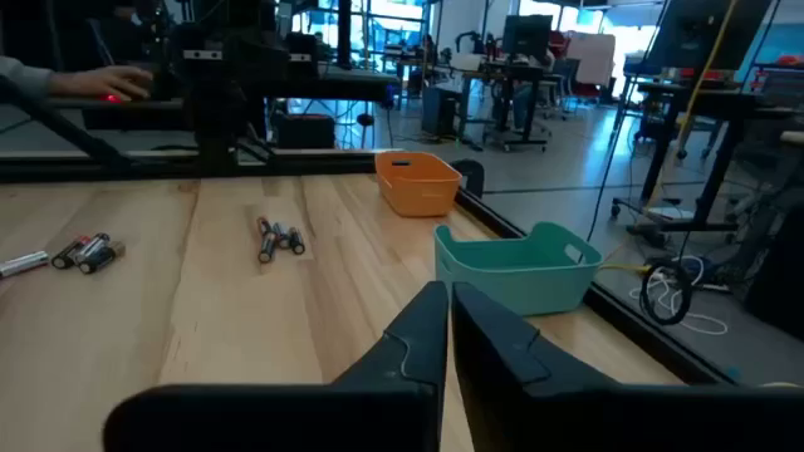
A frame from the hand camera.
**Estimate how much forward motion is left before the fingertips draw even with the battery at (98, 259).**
0.271 meters forward.

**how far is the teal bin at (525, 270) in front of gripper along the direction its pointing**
It's 0.202 meters.

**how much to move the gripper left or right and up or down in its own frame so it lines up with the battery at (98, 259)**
The sideways and vertical offset from the gripper's axis to the battery at (98, 259) is 0.316 meters left and 0.114 meters down.

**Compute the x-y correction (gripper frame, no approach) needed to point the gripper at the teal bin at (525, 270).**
Move the gripper 0.087 meters right and 0.091 meters down.

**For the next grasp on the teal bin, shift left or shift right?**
Right for the teal bin.

